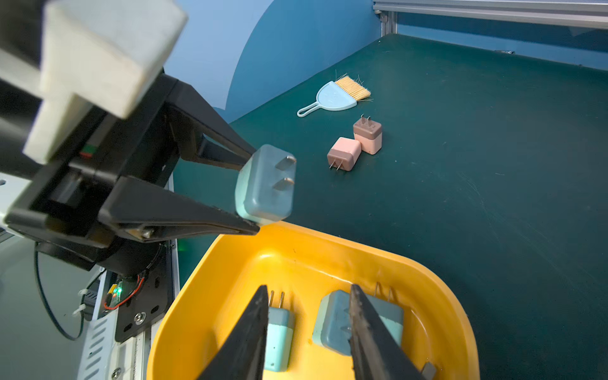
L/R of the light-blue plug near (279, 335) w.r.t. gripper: left
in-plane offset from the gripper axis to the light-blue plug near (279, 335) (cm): 2.4 left, 12.6 down
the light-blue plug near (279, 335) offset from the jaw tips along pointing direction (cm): 5.7
